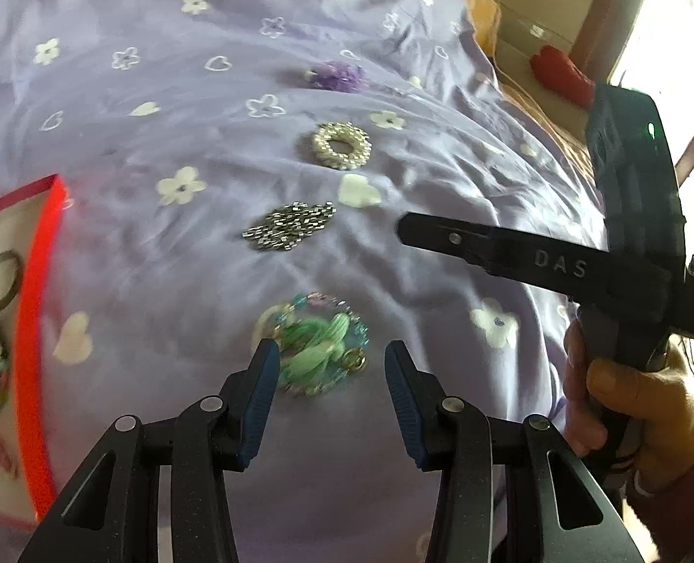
> what is distance of the purple bedspread at x=151, y=137 to the camera
Use m.
roughly 0.225 metres
> Find the distance between the purple pom-pom at x=339, y=74 and the camera. Use m.
roughly 0.323 metres
> The purple bedspread at x=151, y=137 to the purple pom-pom at x=339, y=74, how far, in m?
roughly 0.244 metres
> Pixel x=106, y=94 is how far from pixel x=424, y=286, in m?
roughly 0.433 metres
> How far is it from pixel x=485, y=384 over to pixel x=250, y=211, in m?
roughly 0.197 metres
> Quick one: depth of pixel x=228, y=390, in m?
roughly 0.084 metres
> How far is pixel x=124, y=262 from me, looking through this camera, in m?
roughly 0.168 metres
> When you look at this picture and think about how far things are from the camera, which would you say is nearer, pixel x=200, y=421 or pixel x=485, y=384?
pixel x=200, y=421
